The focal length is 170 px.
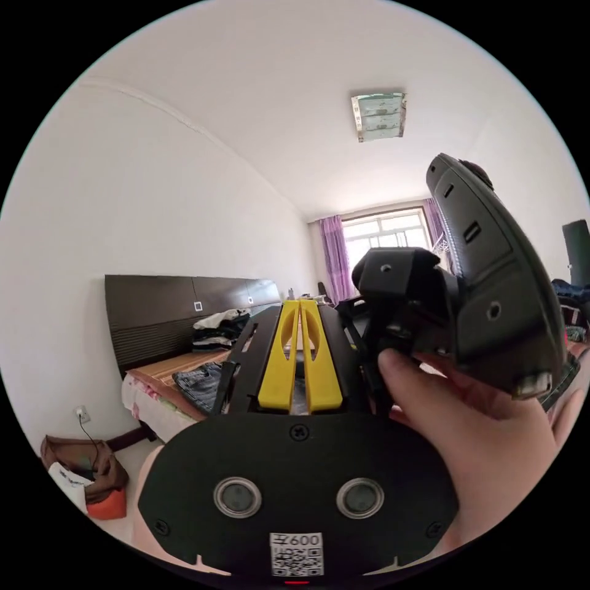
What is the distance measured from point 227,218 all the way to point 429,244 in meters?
4.772

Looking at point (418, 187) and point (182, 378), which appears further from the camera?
point (418, 187)

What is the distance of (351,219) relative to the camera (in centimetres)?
450.7

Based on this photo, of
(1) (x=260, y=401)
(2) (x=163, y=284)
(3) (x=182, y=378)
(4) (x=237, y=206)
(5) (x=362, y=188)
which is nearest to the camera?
(1) (x=260, y=401)

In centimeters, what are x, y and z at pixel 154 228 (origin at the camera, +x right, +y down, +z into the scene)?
(-141.0, -70.4, 127.7)

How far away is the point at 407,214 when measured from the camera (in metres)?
3.940

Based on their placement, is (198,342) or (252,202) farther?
(252,202)

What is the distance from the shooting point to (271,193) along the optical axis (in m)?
3.375

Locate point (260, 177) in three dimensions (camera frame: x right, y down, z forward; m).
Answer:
(-0.778, -2.575, 3.056)

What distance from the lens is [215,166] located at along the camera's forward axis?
79.25 inches

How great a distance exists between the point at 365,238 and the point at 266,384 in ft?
17.012

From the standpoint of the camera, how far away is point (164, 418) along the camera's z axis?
1.477 feet

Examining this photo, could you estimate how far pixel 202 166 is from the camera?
5.910ft

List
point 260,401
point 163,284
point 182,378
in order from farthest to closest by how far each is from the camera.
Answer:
point 163,284 > point 182,378 > point 260,401

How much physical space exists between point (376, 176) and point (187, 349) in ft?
15.018

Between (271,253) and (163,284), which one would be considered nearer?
(163,284)

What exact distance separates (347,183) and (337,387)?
4.421m

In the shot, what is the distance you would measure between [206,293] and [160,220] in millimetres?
936

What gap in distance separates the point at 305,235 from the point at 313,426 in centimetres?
512.5

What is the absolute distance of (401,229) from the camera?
4.073m

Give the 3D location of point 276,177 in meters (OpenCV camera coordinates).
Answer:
(-0.450, -2.606, 3.148)

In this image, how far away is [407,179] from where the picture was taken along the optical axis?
9.763ft

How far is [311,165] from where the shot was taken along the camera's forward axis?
2858 mm
